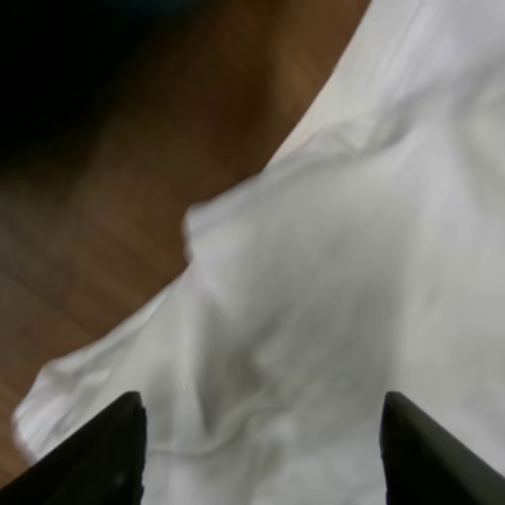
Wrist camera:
Prompt: Operator check: the white garment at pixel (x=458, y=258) left or right of TCP? Tell me briefly.
Response: Hmm, right.

Prompt: Would the gripper still be short of the white garment after advancing 10 centimetres in the direction it points?
Response: Nope.

